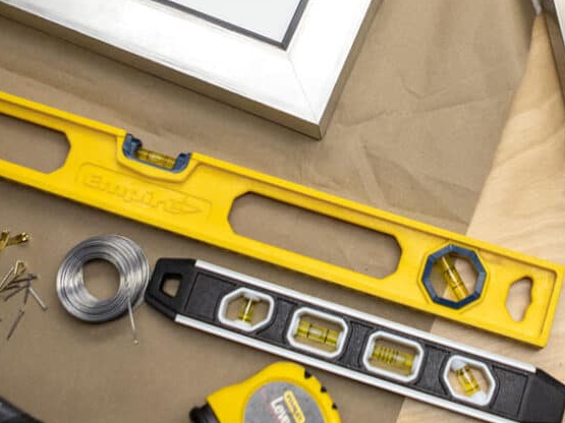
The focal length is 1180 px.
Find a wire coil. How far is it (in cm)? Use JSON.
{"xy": [125, 278], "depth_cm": 79.8}
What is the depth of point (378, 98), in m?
0.84
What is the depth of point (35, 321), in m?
0.79
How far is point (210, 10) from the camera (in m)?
0.83
